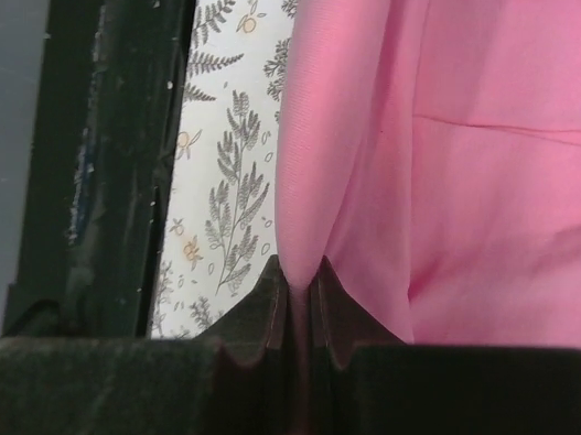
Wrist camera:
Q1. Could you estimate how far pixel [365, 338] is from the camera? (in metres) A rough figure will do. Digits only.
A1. 0.08

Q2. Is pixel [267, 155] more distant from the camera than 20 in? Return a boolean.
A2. False

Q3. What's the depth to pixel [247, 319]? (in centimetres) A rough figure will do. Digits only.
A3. 9

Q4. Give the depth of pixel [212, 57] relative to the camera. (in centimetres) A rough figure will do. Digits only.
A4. 24

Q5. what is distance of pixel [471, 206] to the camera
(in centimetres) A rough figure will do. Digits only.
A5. 18

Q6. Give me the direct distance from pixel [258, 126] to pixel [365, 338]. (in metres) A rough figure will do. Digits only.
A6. 0.17

